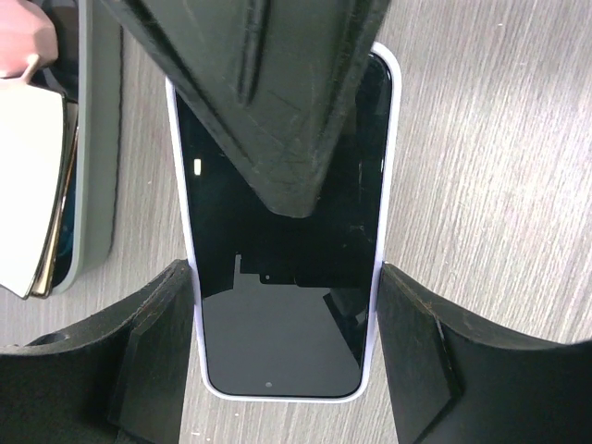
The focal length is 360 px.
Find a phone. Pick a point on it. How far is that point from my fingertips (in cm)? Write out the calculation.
Where the fingertips would meet: pixel (288, 268), depth ≈ 14.9 cm
Phone: pixel (287, 286), depth ≈ 14.2 cm
Forward = object depth − fingertip depth = 14.2 − 14.9 = -0.7 cm
Right of the fingertips ≈ 0.0 cm
Down from the fingertips ≈ 0.6 cm
Straight-line distance = √(forward² + right² + down²) = √((-0.7)² + 0.0² + 0.6²) = 0.9 cm
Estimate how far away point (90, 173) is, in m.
0.357
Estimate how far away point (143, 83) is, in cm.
38.0
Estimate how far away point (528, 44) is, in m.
0.263
